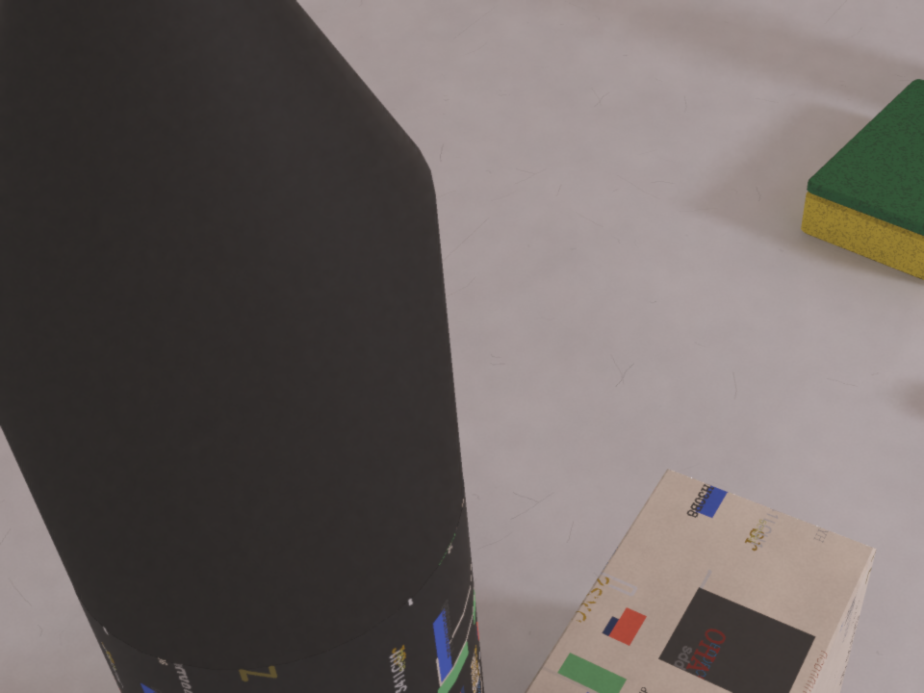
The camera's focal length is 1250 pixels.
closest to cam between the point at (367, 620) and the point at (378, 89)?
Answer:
the point at (367, 620)
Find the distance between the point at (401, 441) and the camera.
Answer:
about 22.6 cm
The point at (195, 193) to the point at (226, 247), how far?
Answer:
about 0.9 cm
